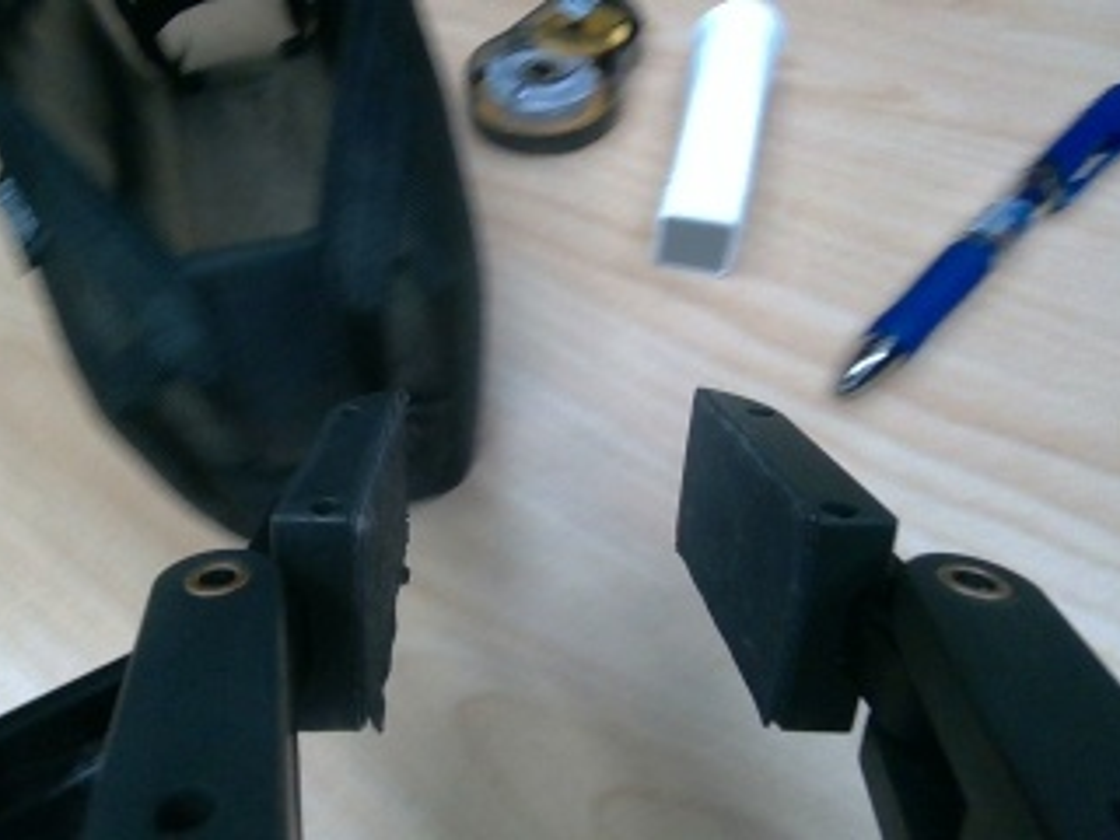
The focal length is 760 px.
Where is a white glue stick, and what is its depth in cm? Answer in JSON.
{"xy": [726, 64], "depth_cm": 21.1}
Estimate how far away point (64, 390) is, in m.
0.196
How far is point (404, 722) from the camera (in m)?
0.143
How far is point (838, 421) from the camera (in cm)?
17.1
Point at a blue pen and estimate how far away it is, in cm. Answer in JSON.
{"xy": [1104, 131], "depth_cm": 20.2}
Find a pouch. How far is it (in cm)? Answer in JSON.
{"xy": [232, 197], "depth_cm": 23.2}
